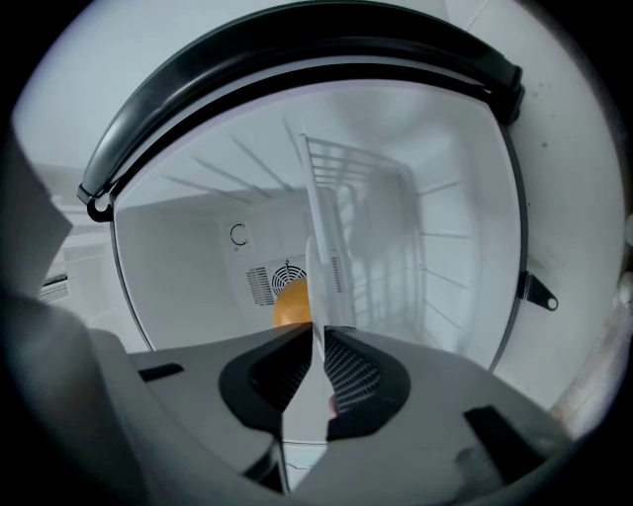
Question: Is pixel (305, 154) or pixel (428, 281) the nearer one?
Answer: Should be pixel (305, 154).

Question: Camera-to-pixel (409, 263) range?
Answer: Roughly 27.4 cm.

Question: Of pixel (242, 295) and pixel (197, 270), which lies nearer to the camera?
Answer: It looks like pixel (197, 270) is nearer.

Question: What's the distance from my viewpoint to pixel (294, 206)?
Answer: Approximately 27.9 cm.

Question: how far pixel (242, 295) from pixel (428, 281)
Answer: I'd say 38.5 cm.

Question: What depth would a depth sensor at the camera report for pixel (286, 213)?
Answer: Roughly 28.2 cm from the viewpoint.

